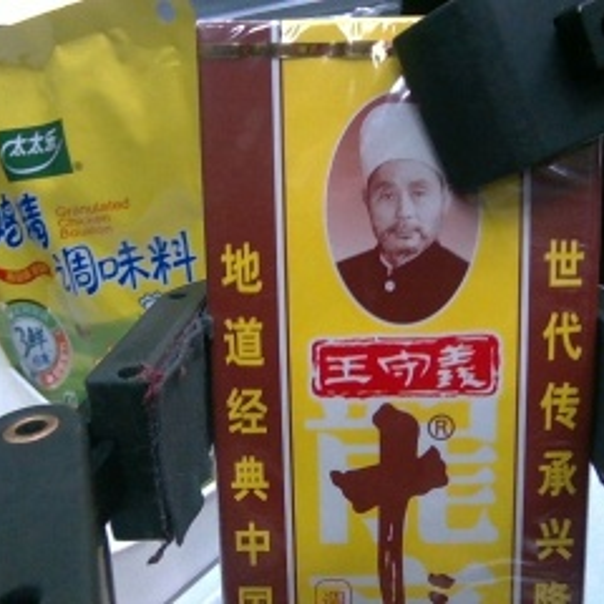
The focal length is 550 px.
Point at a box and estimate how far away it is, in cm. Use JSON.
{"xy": [401, 378], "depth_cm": 7.6}
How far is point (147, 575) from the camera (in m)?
0.20
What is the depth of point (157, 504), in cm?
6.4
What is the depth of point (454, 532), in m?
0.08
